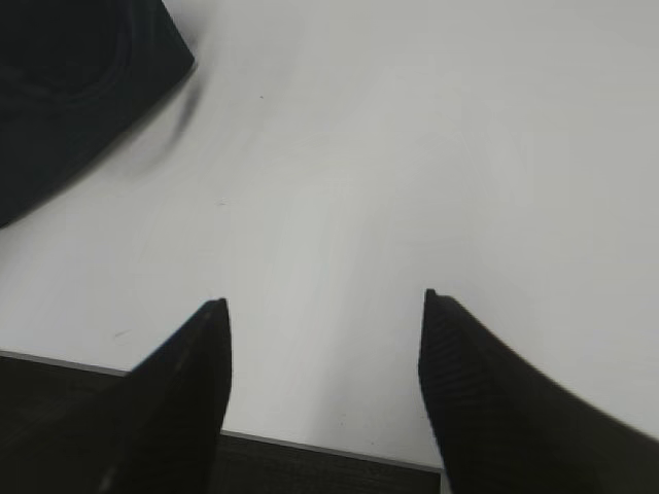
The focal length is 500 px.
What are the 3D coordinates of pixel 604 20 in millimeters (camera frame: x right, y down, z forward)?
(282, -215, 526)

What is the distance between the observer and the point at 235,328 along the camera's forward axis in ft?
1.117

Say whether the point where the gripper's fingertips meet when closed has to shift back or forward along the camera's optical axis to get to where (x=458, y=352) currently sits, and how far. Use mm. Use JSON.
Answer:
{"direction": "back", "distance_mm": 27}

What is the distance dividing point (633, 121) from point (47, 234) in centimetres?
49.0

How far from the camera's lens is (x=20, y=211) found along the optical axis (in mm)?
398

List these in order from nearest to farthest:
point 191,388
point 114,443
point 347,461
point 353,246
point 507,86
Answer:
1. point 114,443
2. point 191,388
3. point 347,461
4. point 353,246
5. point 507,86

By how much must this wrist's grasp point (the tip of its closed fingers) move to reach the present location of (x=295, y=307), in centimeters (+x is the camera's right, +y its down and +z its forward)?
(-2.4, 2.9, 22.8)

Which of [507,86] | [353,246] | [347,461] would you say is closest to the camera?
[347,461]

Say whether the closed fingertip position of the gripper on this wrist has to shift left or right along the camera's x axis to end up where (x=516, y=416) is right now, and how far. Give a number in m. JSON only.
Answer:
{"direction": "right", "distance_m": 0.027}

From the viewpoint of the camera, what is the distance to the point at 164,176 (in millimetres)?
419

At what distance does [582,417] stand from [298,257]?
12.01 inches

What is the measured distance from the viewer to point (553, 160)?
0.419m

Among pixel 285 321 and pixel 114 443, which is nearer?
pixel 114 443

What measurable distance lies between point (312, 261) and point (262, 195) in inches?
2.99

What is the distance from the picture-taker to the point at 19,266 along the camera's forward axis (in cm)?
37.1

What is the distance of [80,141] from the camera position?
391 mm

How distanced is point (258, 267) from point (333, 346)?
0.081 meters

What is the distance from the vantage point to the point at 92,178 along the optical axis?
0.419m

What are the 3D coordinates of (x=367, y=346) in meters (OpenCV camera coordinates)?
(0.023, 0.078, 0.332)

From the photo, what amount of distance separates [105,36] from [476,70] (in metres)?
0.325

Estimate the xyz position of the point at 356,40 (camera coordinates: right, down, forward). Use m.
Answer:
(0.026, -0.192, 0.518)

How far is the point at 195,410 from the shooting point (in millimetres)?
92

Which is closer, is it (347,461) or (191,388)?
(191,388)

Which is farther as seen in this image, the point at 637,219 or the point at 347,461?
the point at 637,219

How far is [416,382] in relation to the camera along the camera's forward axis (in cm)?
31.8

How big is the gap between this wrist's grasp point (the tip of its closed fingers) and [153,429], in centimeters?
5.6

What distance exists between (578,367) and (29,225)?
0.404 metres
